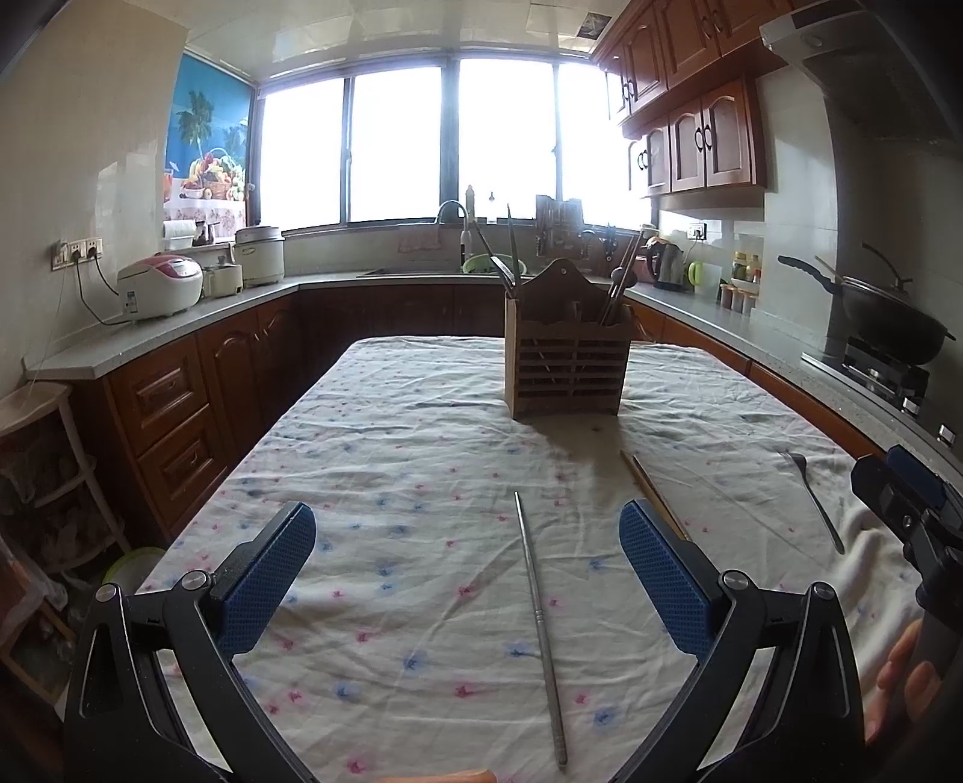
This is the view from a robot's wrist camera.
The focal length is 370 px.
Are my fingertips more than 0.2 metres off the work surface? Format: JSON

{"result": false}

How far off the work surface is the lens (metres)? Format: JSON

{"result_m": 0.199}

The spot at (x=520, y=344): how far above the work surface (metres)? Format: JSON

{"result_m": 0.088}

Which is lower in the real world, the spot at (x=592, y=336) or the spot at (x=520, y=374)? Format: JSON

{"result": "spot at (x=520, y=374)"}

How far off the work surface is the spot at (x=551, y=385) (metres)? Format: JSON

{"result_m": 0.038}

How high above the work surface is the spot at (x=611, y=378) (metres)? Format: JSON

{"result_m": 0.046}

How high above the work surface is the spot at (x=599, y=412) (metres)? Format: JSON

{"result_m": 0.000}

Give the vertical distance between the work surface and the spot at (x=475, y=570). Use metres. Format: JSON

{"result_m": 0.000}

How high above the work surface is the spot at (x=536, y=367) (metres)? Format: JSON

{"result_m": 0.061}

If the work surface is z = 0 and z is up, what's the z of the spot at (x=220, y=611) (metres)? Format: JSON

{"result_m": 0.134}

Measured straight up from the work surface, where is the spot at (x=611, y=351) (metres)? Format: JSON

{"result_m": 0.080}

